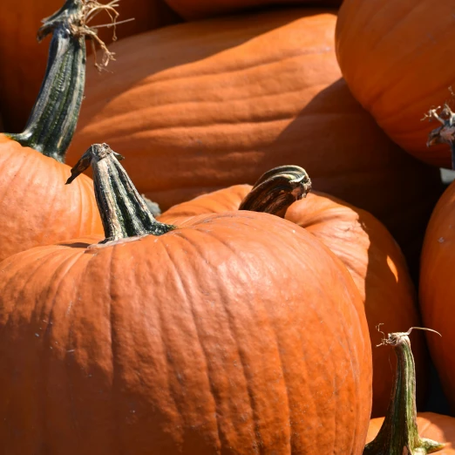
**How far away does the pumpkin seen at [249, 116] sit from the point where this was shot?**
1112 millimeters

